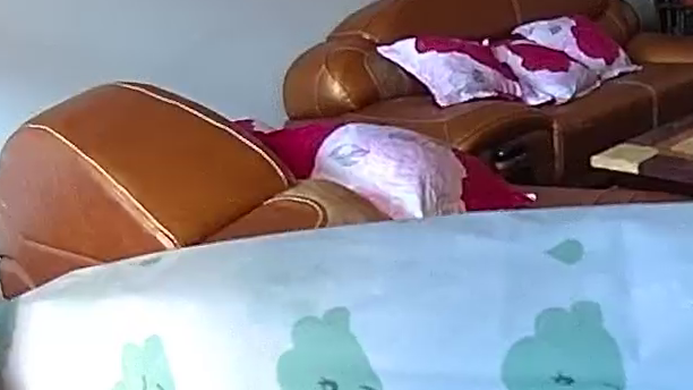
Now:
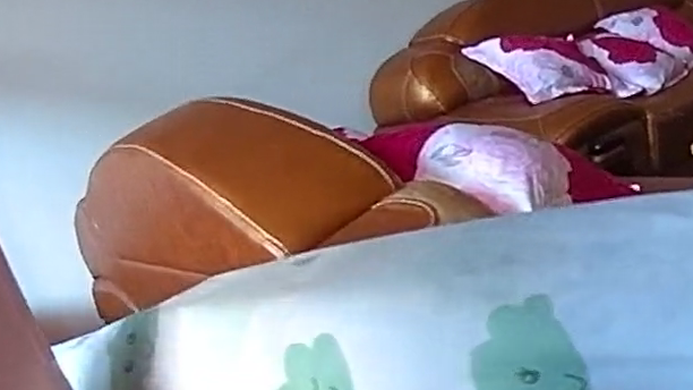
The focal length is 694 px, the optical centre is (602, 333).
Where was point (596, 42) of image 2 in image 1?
[511, 48]
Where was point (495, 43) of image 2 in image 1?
[410, 43]
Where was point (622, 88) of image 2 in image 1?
[531, 96]
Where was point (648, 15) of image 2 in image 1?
[566, 24]
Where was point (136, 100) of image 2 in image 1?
[54, 77]
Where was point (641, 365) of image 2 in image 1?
[430, 382]
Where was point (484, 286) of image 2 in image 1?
[293, 296]
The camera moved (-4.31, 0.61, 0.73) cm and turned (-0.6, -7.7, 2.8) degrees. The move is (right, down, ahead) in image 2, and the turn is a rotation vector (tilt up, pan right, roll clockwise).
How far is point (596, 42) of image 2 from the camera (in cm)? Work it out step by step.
Match in image 1: (511, 48)
Lens distortion: too large to triangulate
Depth by eye ≈ 257.2 cm
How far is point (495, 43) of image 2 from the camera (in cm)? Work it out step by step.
Match in image 1: (410, 43)
Lens distortion: too large to triangulate
Depth by eye ≈ 234.5 cm
